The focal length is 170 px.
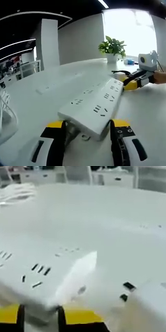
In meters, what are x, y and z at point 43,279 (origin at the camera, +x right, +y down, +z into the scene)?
(-0.031, 0.025, 0.135)

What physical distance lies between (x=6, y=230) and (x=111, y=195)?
1.498ft

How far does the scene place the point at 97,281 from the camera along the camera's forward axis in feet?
0.595

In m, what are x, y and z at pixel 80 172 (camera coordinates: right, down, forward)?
(-0.006, -1.169, 2.488)

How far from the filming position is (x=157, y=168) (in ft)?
4.238

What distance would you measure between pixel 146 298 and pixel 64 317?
0.053 m

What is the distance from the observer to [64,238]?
10.81 inches

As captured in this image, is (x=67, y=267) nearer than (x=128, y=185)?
Yes

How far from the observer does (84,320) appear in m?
0.092

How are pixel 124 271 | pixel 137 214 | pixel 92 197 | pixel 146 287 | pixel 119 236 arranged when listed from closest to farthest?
pixel 146 287 → pixel 124 271 → pixel 119 236 → pixel 137 214 → pixel 92 197

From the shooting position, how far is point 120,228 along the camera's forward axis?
0.325 meters

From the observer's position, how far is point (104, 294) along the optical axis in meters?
0.165

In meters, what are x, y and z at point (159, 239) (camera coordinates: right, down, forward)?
(0.138, -0.013, 0.283)

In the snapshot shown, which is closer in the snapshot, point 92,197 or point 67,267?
point 67,267

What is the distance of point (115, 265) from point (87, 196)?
0.449m

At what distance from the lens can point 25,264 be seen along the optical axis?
0.489 feet

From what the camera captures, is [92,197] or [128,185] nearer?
[92,197]

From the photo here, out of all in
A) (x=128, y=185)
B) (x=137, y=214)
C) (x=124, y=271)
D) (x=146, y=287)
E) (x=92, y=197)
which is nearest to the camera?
(x=146, y=287)

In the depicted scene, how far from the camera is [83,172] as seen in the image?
2.458 m

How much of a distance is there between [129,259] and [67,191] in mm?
555

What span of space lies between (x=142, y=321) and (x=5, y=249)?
0.147 metres

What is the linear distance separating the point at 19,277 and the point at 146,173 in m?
1.557

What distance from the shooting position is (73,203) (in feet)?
1.660
